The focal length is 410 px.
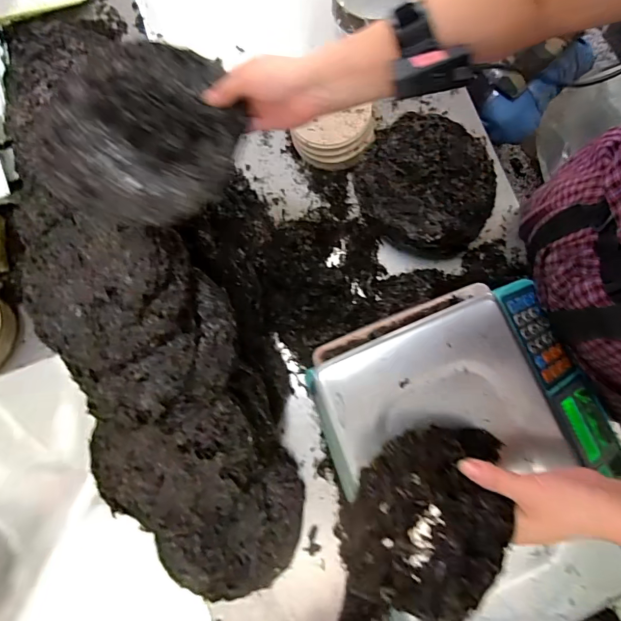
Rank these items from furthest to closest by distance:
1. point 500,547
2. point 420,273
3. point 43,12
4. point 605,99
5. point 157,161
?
point 605,99
point 43,12
point 420,273
point 157,161
point 500,547

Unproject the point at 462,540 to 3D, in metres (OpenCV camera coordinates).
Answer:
(0.120, 0.173, 0.327)

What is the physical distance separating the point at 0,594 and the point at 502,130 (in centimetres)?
118.8

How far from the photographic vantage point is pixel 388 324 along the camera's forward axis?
57.7cm

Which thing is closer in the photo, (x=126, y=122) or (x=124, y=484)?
(x=126, y=122)

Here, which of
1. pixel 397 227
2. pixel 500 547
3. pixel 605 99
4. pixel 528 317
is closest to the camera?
pixel 500 547

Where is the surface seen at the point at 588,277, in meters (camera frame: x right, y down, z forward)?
(0.270, -0.032, 0.359)

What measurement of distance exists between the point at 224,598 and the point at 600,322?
0.593 meters

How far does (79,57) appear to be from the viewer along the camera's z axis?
2.397 ft

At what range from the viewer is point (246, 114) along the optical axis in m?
0.438

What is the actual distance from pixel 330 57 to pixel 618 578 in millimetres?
580

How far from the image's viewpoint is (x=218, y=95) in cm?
40.9

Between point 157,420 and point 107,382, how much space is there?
7.5 centimetres

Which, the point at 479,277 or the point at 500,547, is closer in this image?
the point at 500,547

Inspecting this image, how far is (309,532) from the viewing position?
0.625 meters

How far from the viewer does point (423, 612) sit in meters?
0.301

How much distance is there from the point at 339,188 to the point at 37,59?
1.980 feet

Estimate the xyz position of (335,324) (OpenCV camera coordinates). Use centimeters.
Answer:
(4.4, 1.7, 64.0)

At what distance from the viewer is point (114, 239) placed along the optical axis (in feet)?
1.692

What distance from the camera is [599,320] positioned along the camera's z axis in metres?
0.365

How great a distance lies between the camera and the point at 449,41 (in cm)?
31.4

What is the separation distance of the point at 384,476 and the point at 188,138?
37.4 cm

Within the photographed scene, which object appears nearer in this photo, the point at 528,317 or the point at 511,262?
the point at 528,317
